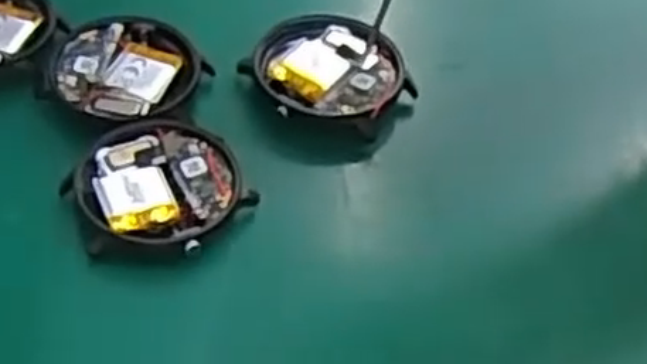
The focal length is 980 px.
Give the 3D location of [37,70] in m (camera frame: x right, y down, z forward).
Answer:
(-0.087, -0.034, 0.291)

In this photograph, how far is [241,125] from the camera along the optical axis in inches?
12.08

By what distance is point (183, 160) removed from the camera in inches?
10.64

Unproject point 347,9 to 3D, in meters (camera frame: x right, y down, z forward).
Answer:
(0.013, -0.110, 0.647)

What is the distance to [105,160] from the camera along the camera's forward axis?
26.8 cm

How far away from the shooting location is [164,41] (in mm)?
304

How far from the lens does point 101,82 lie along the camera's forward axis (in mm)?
288

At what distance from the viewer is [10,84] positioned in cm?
28.7

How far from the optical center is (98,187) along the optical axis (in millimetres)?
261

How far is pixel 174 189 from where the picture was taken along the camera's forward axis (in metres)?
0.265

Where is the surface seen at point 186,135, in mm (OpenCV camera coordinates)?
(-39, -13, 277)

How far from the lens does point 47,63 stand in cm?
29.4
